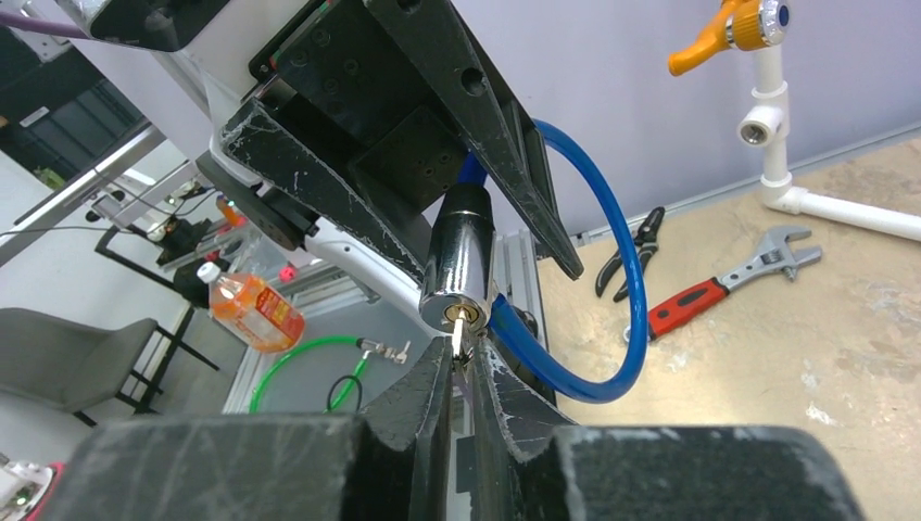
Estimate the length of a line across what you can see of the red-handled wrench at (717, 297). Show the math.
Physical span ≈ 21.5 cm
Edges: (665, 334), (809, 235)
Apparent span = √((809 - 665)² + (334 - 235)²) = 175 px
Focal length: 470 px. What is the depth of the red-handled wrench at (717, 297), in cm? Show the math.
Distance = focal length × physical span / apparent span = 470 × 21.5 / 175 = 57.7 cm
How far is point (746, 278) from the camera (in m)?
0.56
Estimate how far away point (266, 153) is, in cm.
16.2
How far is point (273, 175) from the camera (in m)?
0.17
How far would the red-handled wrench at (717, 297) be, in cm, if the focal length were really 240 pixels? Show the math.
Distance = focal length × physical span / apparent span = 240 × 21.5 / 175 = 29.5 cm
